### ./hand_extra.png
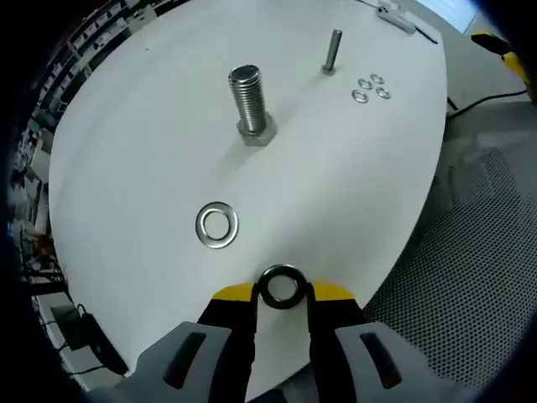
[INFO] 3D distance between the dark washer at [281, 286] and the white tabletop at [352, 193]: 9 cm
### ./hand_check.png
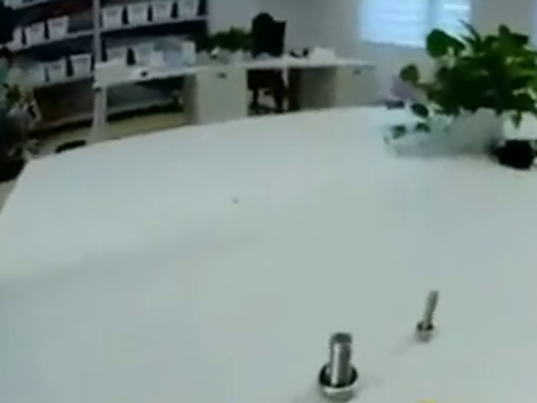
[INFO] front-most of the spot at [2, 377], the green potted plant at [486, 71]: The spot at [2, 377]
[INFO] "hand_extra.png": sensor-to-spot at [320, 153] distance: 14 cm
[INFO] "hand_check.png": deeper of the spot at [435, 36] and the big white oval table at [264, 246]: The spot at [435, 36]
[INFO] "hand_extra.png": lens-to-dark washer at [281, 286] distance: 13 cm
